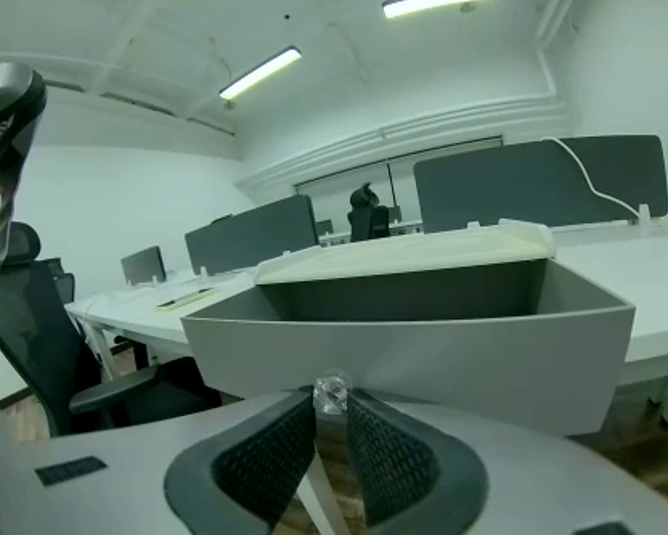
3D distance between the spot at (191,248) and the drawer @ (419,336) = 133.5 centimetres
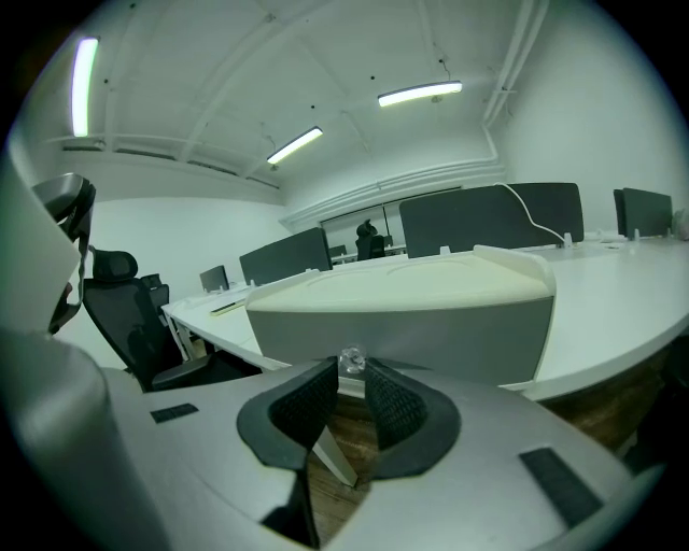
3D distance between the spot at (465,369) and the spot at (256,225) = 414.2 centimetres
